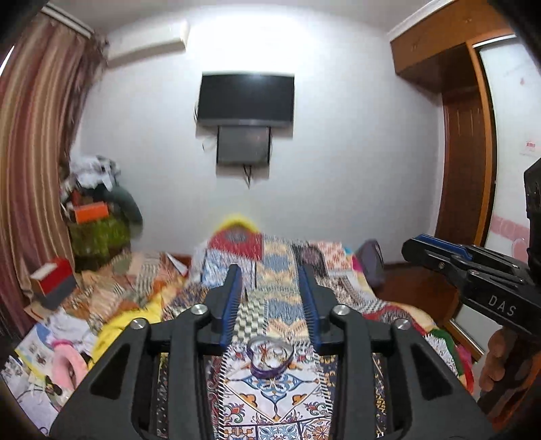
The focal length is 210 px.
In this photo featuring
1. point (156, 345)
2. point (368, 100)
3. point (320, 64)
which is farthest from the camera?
point (368, 100)

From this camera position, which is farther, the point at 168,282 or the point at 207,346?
the point at 168,282

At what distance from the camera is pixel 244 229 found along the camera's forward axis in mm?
1709

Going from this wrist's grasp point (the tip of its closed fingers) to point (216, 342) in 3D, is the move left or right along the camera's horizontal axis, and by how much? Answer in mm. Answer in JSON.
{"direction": "left", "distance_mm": 23}

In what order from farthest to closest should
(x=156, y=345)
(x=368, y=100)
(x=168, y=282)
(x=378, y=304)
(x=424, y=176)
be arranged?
(x=424, y=176)
(x=368, y=100)
(x=168, y=282)
(x=378, y=304)
(x=156, y=345)

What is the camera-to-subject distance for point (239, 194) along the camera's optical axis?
5.356ft

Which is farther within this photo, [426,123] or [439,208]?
[439,208]

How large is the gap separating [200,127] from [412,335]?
67.62 inches

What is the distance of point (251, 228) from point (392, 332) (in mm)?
1657

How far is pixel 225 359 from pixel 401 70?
242.6 centimetres

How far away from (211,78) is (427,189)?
2.339 meters

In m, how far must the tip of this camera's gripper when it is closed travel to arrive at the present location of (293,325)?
0.408

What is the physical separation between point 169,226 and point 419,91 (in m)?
2.876

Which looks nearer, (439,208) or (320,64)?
(320,64)

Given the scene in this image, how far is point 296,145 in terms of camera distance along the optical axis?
157.0 cm

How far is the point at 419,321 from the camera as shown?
1.384ft

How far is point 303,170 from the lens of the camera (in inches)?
63.94

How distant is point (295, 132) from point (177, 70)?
3.843ft

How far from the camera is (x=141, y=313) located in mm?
488

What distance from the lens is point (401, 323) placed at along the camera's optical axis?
2.80 inches

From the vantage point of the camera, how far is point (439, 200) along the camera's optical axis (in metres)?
1.759

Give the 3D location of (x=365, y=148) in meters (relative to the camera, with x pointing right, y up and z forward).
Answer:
(0.822, 0.611, 1.617)

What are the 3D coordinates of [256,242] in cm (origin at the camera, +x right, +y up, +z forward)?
(-7.3, -11.6, 98.1)

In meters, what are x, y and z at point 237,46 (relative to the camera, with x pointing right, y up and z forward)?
(-0.291, 1.455, 1.308)

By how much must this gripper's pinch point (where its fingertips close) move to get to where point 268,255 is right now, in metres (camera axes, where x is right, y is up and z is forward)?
(-0.011, -0.132, 0.800)

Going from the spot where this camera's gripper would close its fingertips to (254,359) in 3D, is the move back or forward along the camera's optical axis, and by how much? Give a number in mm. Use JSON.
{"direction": "forward", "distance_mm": 219}

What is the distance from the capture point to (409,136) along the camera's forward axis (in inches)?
63.70
